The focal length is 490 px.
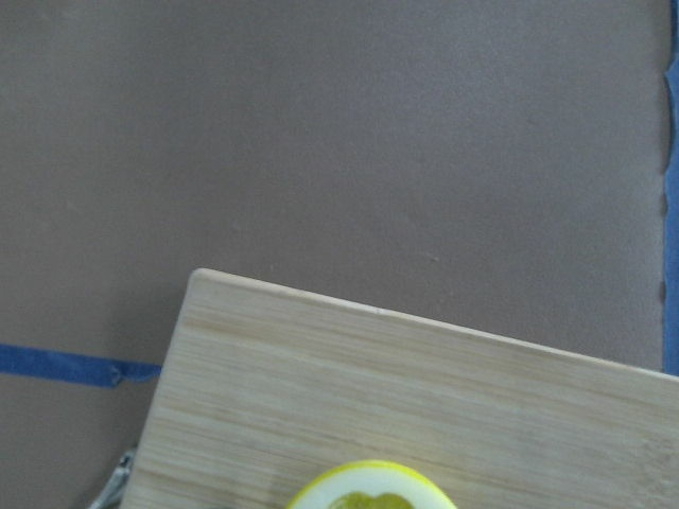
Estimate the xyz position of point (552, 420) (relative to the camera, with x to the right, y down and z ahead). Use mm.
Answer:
(66, 53, 154)

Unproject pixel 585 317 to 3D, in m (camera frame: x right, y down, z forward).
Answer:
(0.089, 0.023, 0.178)

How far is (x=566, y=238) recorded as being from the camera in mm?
184

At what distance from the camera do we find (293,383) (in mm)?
156

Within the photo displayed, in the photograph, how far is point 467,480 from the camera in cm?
15.0

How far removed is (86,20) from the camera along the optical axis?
209 millimetres

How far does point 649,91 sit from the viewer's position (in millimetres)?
196

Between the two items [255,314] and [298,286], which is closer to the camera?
[255,314]

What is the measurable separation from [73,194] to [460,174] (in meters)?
0.15

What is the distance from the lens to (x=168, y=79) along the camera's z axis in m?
0.20

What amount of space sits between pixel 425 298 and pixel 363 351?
0.04 meters

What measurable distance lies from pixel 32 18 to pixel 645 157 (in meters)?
0.26

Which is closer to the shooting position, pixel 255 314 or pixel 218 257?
pixel 255 314

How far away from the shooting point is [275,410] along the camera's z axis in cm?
15.4

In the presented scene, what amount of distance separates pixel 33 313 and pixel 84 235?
3.4 centimetres

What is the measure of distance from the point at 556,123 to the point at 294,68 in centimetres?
10.8

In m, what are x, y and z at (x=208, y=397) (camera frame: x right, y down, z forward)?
(-0.042, 0.046, 0.156)

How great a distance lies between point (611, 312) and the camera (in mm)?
178

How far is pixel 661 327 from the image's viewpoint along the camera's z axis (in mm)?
177

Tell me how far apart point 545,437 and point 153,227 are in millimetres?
156
